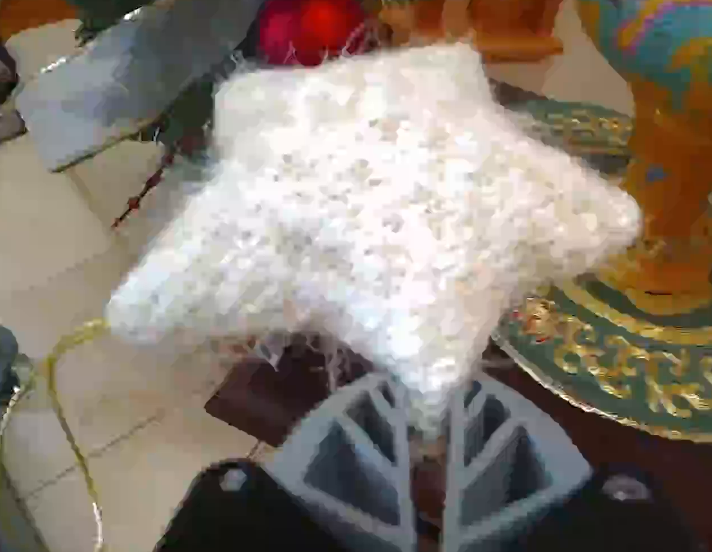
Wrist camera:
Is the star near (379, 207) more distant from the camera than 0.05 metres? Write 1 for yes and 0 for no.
1
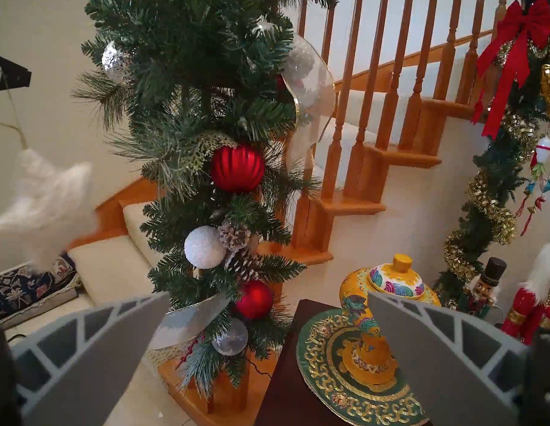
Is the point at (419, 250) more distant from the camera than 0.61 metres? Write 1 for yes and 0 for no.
1
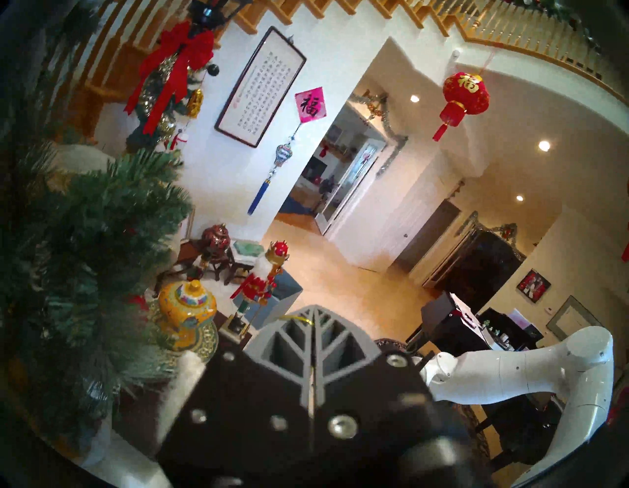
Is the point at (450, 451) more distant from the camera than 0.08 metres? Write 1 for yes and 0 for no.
0
